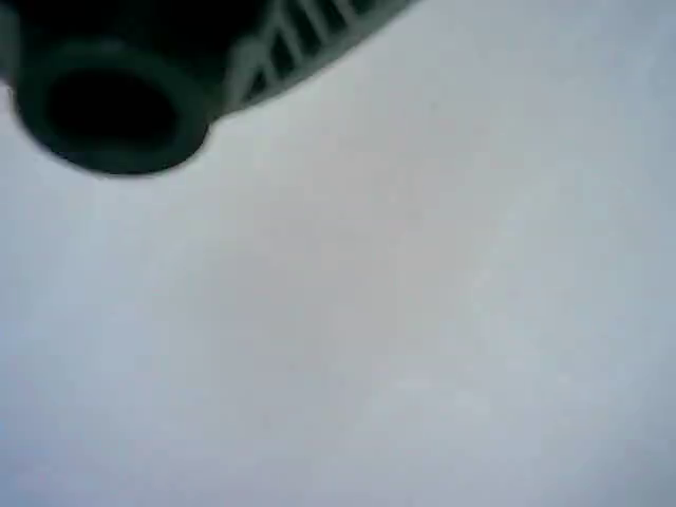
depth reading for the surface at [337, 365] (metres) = 0.26
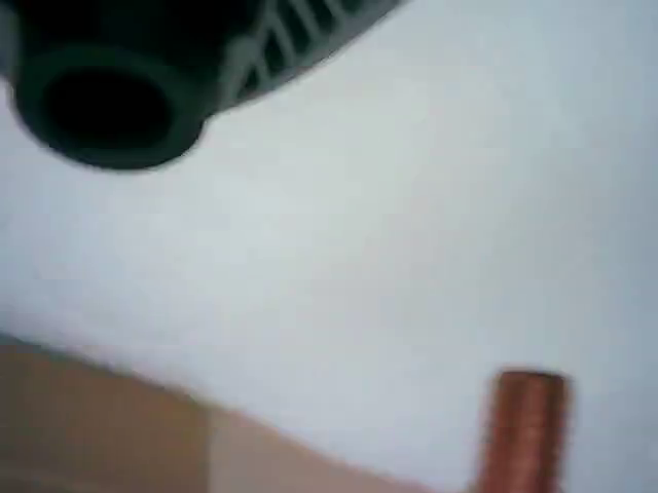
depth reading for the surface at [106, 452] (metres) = 0.22
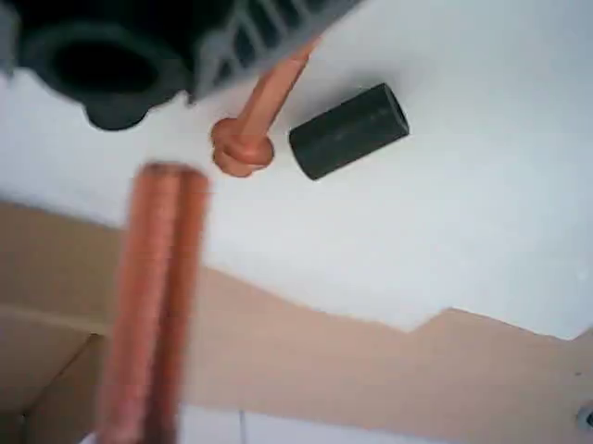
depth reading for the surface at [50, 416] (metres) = 0.23
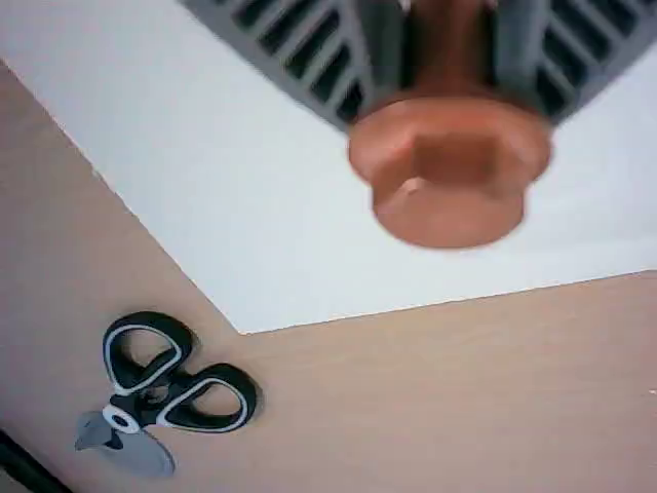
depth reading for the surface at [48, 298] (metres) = 0.26
